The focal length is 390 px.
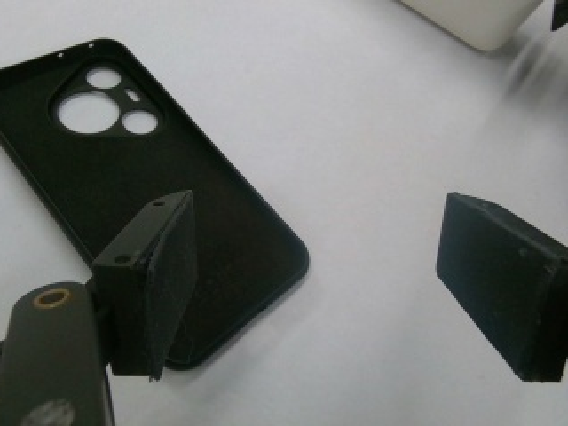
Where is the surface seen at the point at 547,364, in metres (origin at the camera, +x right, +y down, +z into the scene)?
(0.051, 0.029, 0.075)

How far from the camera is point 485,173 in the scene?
0.247m

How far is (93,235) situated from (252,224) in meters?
0.071

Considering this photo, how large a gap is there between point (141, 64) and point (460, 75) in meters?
0.232

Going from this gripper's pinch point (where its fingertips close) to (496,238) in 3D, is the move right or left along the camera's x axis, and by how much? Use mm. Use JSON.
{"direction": "right", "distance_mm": 38}

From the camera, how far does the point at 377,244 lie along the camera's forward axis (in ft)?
0.653

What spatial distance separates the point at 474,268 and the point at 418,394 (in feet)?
0.322

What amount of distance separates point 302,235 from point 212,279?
0.050 m

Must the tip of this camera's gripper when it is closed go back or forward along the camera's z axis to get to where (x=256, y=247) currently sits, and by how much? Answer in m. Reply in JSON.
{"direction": "forward", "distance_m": 0.067}

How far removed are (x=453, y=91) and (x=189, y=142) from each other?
0.655ft

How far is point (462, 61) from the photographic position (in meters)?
0.306

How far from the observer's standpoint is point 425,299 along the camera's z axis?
19.0 cm

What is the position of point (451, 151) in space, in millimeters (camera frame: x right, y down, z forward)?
(108, -40, 249)

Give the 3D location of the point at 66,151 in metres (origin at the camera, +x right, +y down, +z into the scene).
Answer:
(-0.103, -0.029, 0.179)

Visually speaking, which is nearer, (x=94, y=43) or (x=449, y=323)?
(x=449, y=323)

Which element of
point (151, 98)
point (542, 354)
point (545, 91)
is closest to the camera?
point (542, 354)

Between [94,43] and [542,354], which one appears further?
[94,43]

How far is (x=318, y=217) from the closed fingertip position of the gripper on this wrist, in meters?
0.086

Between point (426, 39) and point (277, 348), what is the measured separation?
272 millimetres

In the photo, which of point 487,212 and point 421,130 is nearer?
point 487,212

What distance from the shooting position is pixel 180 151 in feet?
0.641

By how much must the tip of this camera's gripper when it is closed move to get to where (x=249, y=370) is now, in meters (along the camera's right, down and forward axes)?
(-0.023, 0.057, 0.041)

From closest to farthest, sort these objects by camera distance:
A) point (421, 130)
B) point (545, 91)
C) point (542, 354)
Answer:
point (542, 354) < point (421, 130) < point (545, 91)

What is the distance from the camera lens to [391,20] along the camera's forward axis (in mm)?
310

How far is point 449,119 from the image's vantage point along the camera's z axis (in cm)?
26.5

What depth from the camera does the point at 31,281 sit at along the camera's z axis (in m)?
0.149

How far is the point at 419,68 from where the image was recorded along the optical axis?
0.940 feet
